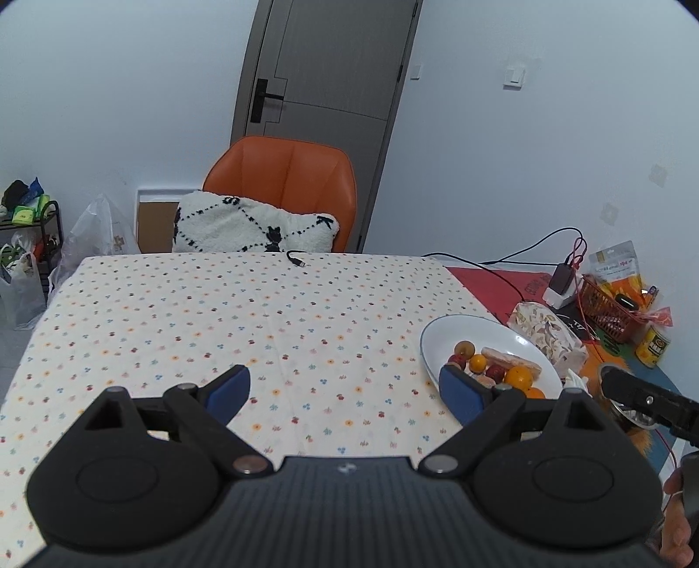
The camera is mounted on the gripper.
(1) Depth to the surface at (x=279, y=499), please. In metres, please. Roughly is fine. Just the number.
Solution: 0.05
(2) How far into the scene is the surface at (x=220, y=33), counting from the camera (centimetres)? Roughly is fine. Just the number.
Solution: 112
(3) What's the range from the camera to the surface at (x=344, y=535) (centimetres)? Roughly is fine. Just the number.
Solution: 4
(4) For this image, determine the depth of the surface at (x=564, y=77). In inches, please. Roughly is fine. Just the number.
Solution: 28
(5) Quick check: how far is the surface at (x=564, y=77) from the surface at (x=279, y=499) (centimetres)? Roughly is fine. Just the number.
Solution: 123
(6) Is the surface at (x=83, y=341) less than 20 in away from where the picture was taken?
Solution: Yep.
